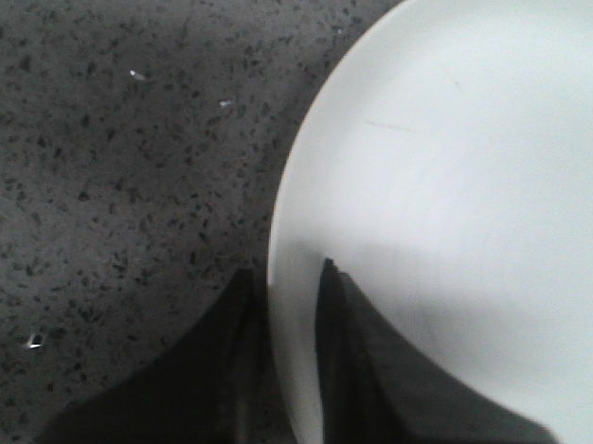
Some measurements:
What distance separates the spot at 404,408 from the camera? Somewhere near 2.6 in.
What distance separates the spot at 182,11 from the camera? Somewhere near 5.3 in.
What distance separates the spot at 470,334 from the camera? Somewhere near 5.7 in.
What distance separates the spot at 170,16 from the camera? Somewhere near 5.2 in.
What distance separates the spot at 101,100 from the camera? Somewhere near 5.0 in.
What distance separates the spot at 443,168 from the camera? Somewhere near 5.7 in.
